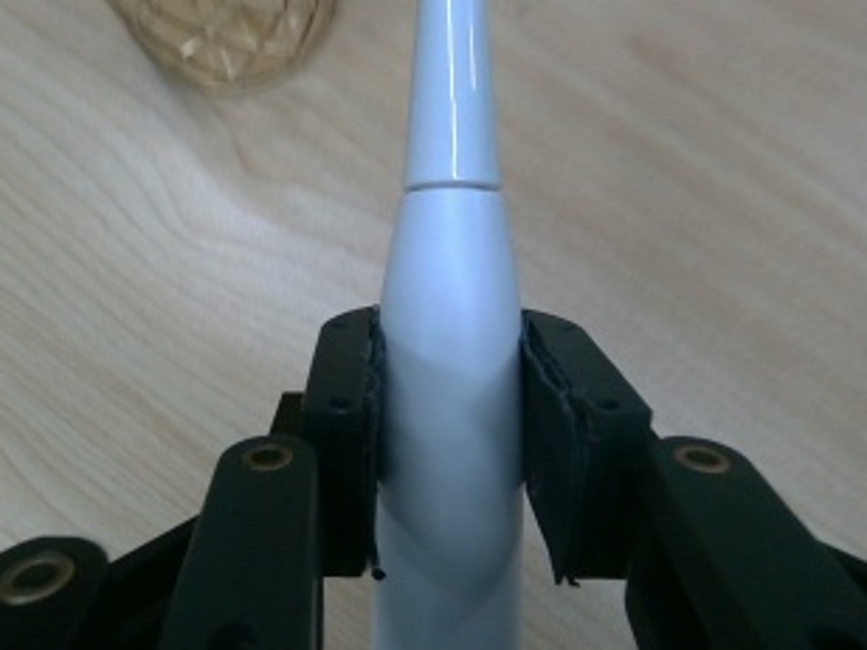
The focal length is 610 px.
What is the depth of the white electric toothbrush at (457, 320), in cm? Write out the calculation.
Physical size ≈ 2.2 cm
Edge pixels: (381, 320), (519, 320)
Size in the image = 519 − 381 = 138 px
Depth = focal length × physical size ÷ size in the image = 610 × 2.2 ÷ 138 = 9.7 cm
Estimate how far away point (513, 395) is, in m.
0.096
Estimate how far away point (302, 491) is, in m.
0.066
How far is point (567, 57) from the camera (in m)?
0.193
